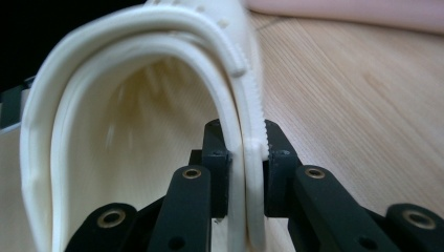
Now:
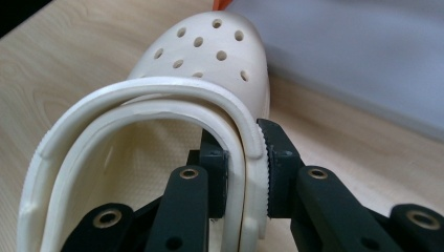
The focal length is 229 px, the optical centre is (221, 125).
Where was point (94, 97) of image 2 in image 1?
moved
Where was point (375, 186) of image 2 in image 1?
out of view
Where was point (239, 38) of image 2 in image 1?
out of view
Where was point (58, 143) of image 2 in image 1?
moved
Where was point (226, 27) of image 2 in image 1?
out of view
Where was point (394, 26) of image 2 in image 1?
out of view
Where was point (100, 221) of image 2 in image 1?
on the gripper
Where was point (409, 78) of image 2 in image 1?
out of view
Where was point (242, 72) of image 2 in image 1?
out of view
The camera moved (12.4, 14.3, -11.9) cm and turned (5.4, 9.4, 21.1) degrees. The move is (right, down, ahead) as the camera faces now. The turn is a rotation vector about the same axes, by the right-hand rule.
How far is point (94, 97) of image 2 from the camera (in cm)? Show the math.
In image 1: it moved, so can't triangulate
Estimated depth ≈ 7.6 cm
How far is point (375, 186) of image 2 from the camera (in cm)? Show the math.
In image 1: out of view, so can't triangulate
Estimated depth ≈ 14.8 cm
